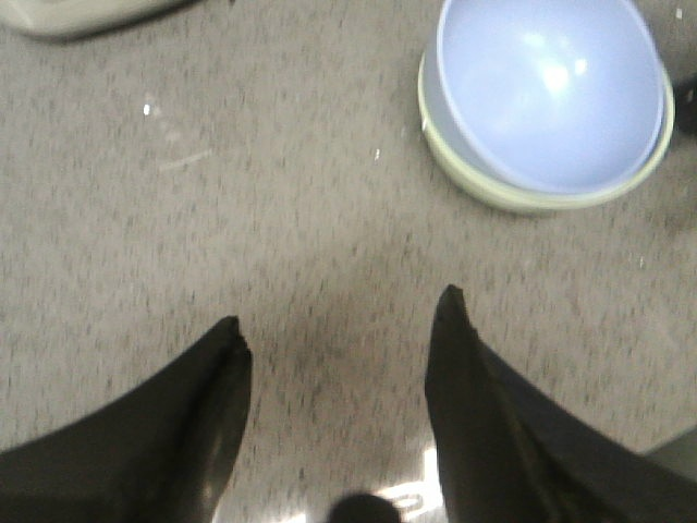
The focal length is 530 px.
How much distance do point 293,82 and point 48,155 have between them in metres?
0.156

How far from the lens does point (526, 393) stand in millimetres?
88

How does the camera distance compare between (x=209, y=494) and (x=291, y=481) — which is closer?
(x=209, y=494)

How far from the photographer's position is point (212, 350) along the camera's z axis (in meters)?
0.100

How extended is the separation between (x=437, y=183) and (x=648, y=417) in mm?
170

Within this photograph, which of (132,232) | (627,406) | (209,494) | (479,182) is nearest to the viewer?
(209,494)

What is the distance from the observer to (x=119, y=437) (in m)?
0.071

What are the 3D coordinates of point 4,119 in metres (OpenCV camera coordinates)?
(-0.213, -0.073, 0.333)

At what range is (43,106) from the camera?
33.7 centimetres

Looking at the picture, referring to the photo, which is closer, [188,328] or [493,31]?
[188,328]

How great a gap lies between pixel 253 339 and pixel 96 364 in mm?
83

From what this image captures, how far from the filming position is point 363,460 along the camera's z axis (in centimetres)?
27.3

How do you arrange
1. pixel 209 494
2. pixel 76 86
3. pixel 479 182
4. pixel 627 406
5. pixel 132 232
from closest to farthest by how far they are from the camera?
pixel 209 494, pixel 479 182, pixel 627 406, pixel 132 232, pixel 76 86

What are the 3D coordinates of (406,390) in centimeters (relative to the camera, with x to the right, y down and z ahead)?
(3.1, 8.2, 28.5)

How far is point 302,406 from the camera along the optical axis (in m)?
0.281

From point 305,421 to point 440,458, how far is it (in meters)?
0.178

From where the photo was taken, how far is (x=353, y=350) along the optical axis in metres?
0.292

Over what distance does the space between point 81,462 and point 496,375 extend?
0.064 metres

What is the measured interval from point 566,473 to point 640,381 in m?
0.262

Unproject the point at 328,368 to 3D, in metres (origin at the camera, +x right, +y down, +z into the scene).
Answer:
(-0.011, 0.071, 0.288)

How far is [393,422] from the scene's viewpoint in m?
0.280

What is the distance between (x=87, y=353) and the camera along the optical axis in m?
0.288

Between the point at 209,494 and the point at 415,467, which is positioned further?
the point at 415,467
